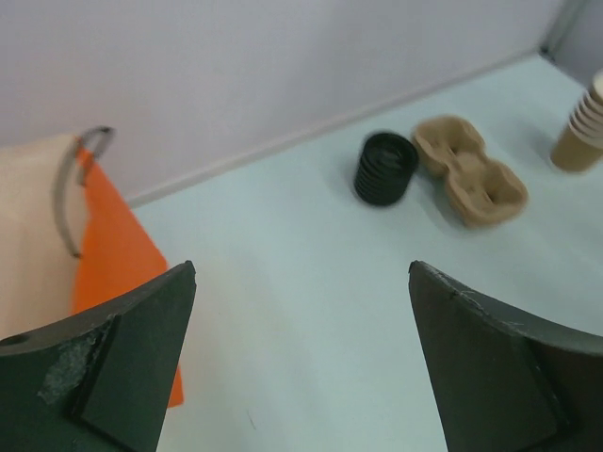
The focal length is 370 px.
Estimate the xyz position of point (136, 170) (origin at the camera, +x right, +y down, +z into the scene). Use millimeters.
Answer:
(-276, -95, 600)

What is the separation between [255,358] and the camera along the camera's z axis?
1.585 ft

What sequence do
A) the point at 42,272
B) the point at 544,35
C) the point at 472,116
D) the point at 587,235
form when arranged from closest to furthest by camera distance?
the point at 42,272
the point at 587,235
the point at 472,116
the point at 544,35

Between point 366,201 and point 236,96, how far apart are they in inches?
10.45

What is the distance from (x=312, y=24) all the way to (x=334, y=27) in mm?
42

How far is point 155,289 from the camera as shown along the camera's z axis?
4.45 inches

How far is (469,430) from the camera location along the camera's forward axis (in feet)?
0.317

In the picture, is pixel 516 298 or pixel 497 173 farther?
pixel 497 173

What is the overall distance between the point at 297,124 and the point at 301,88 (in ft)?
0.249

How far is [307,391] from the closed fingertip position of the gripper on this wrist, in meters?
0.362

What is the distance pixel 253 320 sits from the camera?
20.11 inches

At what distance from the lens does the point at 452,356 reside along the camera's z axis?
0.107 meters

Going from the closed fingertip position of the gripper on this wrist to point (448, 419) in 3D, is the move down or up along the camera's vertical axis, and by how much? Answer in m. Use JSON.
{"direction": "down", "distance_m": 0.041}

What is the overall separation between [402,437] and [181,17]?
57.8 cm

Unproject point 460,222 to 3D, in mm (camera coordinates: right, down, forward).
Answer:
(249, -10, 587)

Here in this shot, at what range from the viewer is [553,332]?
0.079 metres

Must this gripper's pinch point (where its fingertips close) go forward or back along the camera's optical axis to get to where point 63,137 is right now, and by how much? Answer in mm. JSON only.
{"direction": "forward", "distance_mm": 203}

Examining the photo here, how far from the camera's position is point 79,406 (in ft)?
0.242

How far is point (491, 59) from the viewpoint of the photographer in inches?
31.65

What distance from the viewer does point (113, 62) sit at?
1.507 feet

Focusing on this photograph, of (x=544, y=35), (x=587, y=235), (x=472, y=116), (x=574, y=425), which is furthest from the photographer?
(x=544, y=35)

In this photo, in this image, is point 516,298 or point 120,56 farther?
point 516,298

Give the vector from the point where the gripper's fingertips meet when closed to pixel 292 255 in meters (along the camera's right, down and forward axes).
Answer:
(-0.017, 0.023, 0.414)

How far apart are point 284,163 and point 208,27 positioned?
25.2 cm

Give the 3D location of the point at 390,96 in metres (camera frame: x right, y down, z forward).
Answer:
(0.174, -0.269, 0.745)

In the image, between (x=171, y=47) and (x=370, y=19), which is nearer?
(x=171, y=47)

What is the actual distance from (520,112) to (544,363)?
80.3 centimetres
